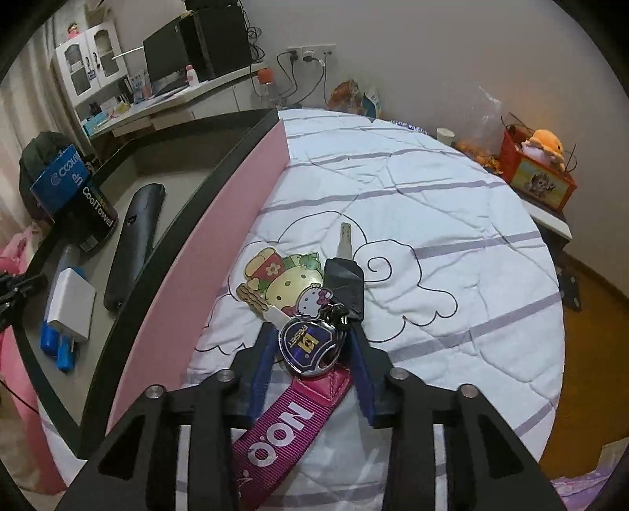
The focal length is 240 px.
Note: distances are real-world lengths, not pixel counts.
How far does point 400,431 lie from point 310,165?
8.71 inches

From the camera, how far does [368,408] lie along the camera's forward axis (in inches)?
2.81

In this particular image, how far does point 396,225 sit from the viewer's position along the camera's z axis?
162 millimetres

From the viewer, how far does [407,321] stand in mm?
122

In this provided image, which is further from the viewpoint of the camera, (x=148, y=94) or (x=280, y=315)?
(x=148, y=94)

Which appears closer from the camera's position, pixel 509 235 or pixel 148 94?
pixel 509 235

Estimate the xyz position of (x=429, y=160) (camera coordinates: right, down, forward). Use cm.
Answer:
(12.0, -10.9, 20.5)

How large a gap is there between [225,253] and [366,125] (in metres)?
0.241

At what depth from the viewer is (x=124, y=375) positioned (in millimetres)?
75

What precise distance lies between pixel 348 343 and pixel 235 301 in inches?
2.89

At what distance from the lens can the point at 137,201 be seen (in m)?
0.191

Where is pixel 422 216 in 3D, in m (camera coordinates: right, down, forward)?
(0.084, -0.040, 0.165)

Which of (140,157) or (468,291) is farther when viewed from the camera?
(140,157)

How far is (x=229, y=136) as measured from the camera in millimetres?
209

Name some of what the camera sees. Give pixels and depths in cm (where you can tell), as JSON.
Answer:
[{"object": "bed", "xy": [432, 244], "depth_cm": 14.9}, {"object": "white glass-door cabinet", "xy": [90, 67]}, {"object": "red box", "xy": [538, 176]}, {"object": "low shelf", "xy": [545, 214]}]

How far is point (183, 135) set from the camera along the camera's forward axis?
217 mm

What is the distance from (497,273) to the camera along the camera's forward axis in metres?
0.129

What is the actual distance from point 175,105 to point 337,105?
0.667 metres
